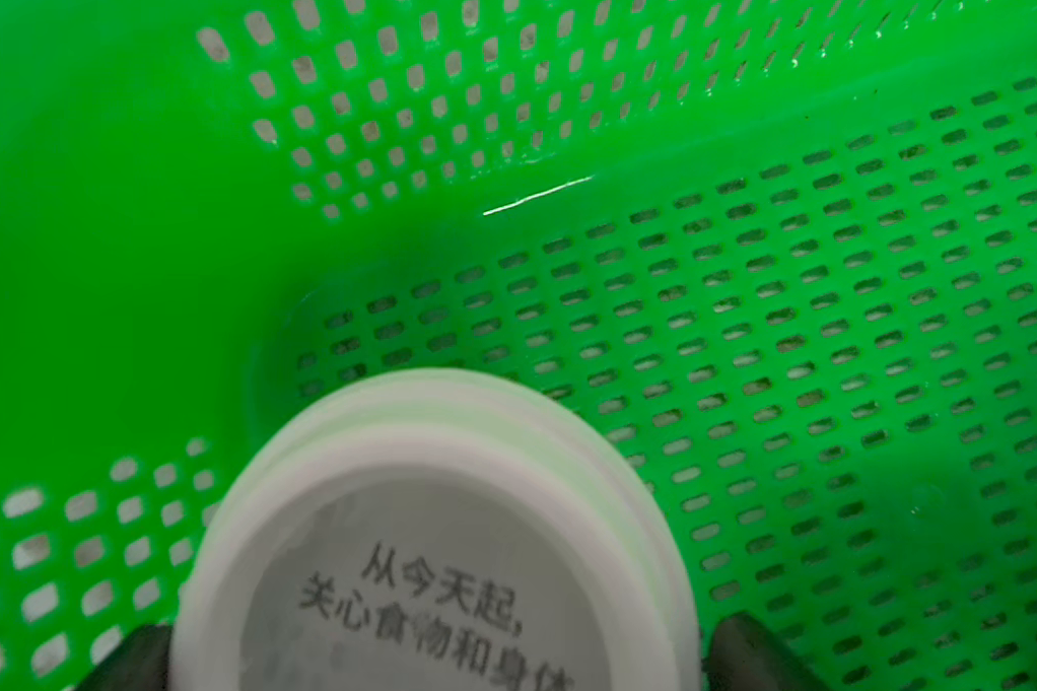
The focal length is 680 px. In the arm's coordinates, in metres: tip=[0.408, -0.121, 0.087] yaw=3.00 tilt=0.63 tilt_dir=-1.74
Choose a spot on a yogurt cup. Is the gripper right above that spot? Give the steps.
Yogurt cup: at (432, 583)
Spot straight below the gripper: (447, 654)
Error right in the image ≈ -0.003 m
Error up in the image ≈ 0.013 m
Image right, in the arm's axes = (cos(yaw), sin(yaw)) = (cos(3.00), sin(3.00)) = (-0.990, 0.141)
Image up, in the arm's axes = (-sin(yaw), cos(yaw)) = (-0.141, -0.990)
Move = error right × image right + error up × image up = -0.003 × (-0.990, 0.141) + 0.013 × (-0.141, -0.990) = (0.001, -0.013) m
Target = tip + move = (0.408, -0.121) + (0.001, -0.013) = (0.409, -0.134) m
Length of the move = √(0.001² + (-0.013)²) = 0.013 m
Lined up (within 0.02 m)? 0.013 < 0.02, so yes
